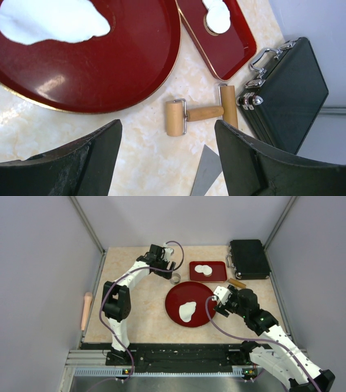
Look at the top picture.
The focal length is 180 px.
Determine how far the end effector tips are from the black case at (285, 102). Reply in plain English. -> It measures 0.383 m.
How far laterally do the gripper fingers have to travel to be aligned with the small wooden roller at (192, 114)? Reply in plain English. -> It comes to 0.040 m to the right.
